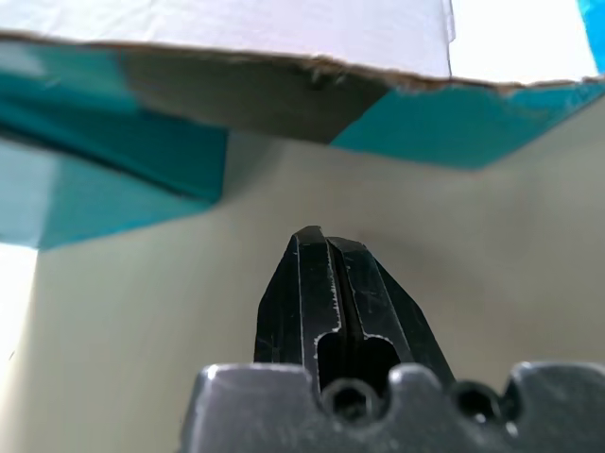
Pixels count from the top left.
When you look at this picture and think about how far things are from the camera, which would you say is nearer, pixel (357, 258) or pixel (264, 182)? -> Pixel (357, 258) is the nearer one.
Please give distance of pixel (357, 258) from pixel (264, 182). A rough figure will do. -> Roughly 5 cm.
Report the depth value at pixel (254, 165). A rough figure will do. -> I'd say 11 cm.
Estimate how far from the lens pixel (366, 288) is. A rough figure will do. -> Roughly 7 cm from the viewpoint.
Depth to pixel (275, 296), please. A rough figure will do. -> I'd say 7 cm.
Judging from the image, how far is pixel (356, 243) from pixel (416, 321)? A rough figure will do. -> I get 2 cm.
Estimate the real-world distance between pixel (275, 296) and pixel (254, 165). A rough figure will do. -> That's roughly 6 cm.
